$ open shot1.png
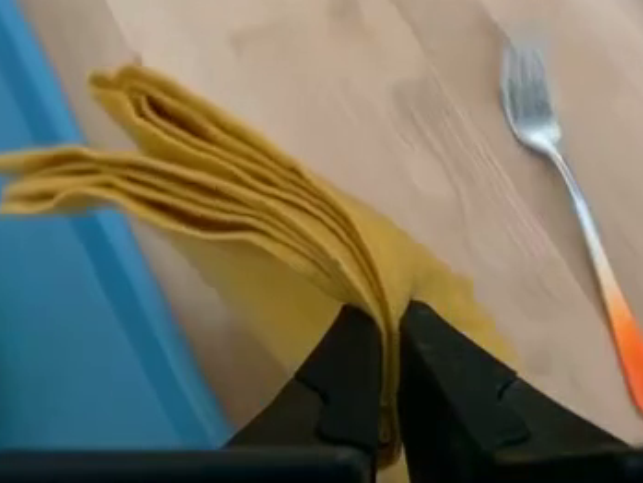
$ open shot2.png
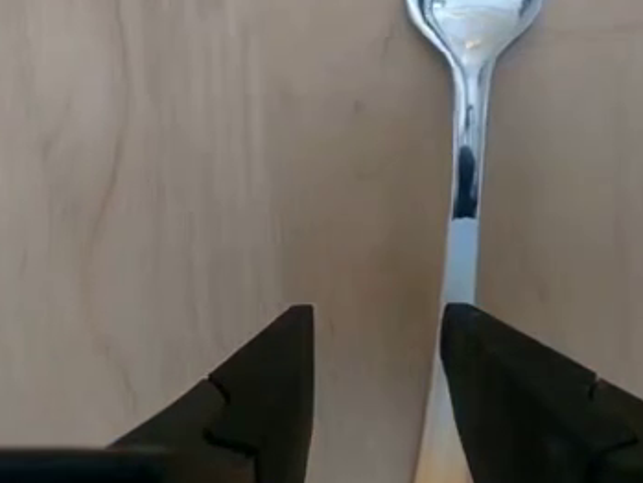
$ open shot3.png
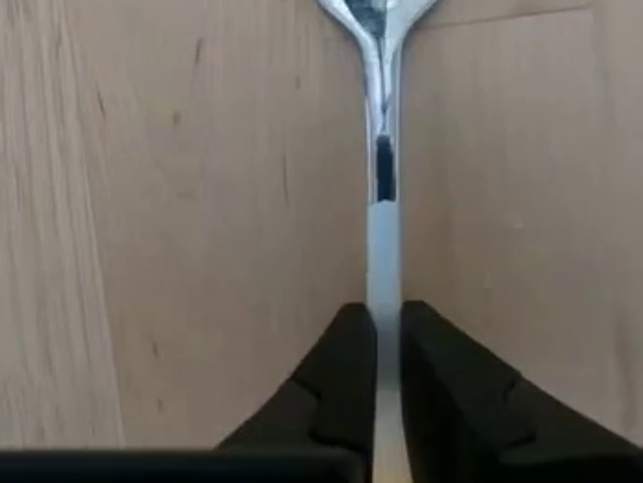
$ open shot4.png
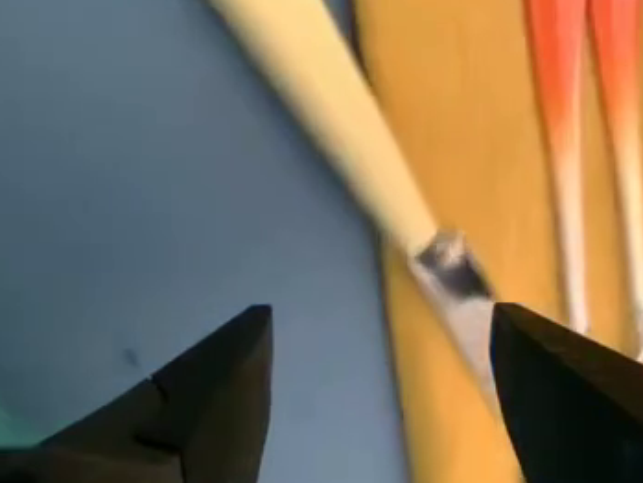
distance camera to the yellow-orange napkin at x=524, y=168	15.5 centimeters.
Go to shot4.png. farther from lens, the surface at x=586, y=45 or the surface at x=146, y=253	The surface at x=586, y=45.
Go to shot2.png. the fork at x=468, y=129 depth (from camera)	11.0 centimeters.
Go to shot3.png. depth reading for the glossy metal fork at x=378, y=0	8.6 centimeters.
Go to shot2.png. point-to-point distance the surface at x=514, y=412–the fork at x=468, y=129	5.4 centimeters.
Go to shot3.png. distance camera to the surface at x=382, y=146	9.1 centimeters.
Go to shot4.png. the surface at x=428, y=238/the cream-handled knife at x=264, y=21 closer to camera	The cream-handled knife at x=264, y=21.
